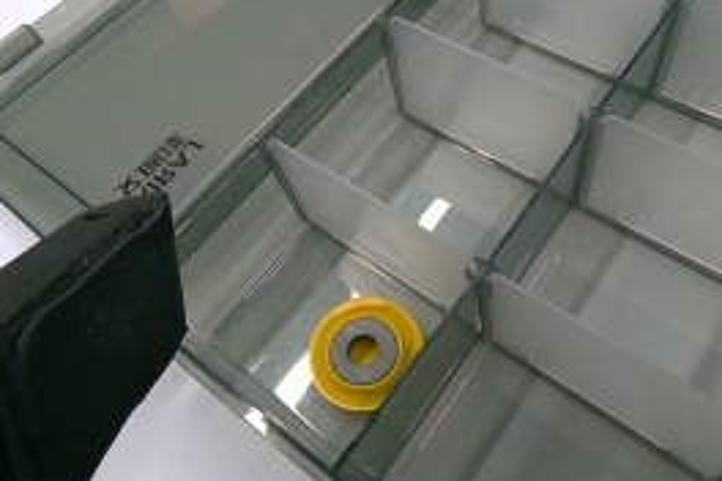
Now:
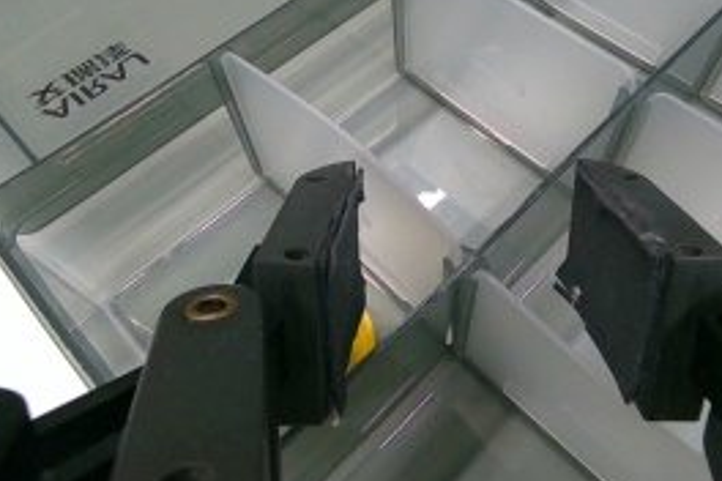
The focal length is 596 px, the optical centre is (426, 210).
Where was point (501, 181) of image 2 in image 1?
[501, 192]
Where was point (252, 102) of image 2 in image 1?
[295, 173]
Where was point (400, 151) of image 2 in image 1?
[413, 180]
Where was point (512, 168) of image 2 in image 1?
[508, 181]
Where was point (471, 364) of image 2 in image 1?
[499, 345]
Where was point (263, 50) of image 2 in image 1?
[297, 126]
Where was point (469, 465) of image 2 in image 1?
[509, 422]
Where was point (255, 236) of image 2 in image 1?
[312, 271]
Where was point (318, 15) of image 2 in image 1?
[334, 91]
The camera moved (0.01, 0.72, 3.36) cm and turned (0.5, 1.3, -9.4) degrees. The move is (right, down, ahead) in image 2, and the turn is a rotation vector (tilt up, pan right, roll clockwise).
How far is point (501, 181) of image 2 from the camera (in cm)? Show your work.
Match in image 1: (501, 192)
Lens distortion: small
With the camera's turn undone = (501, 192) rotated by (-0.5, -1.3, 9.4) degrees = (489, 209)
Disparity in y = 209 - 181 = 28 px
Pixels from centre = 209 - 210 = -1 px
Depth = (focal length * move down - pixels from centre * move ahead) / disparity = (596 * 0.72 - (-1) * 3.36) / 28 = (429.12 - (-3.36)) / 28 = 432.48 / 28 = 15.4 cm
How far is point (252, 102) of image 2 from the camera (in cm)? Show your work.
Match in image 1: (295, 173)
Lens distortion: small
With the camera's turn undone = (295, 173) rotated by (-0.5, -1.3, 9.4) degrees = (288, 156)
Disparity in y = 156 - 102 = 54 px
Pixels from centre = 156 - 210 = -54 px
Depth = (focal length * move down - pixels from centre * move ahead) / disparity = (596 * 0.72 - (-54) * 3.36) / 54 = (429.12 - (-181.44)) / 54 = 610.56 / 54 = 11.3 cm
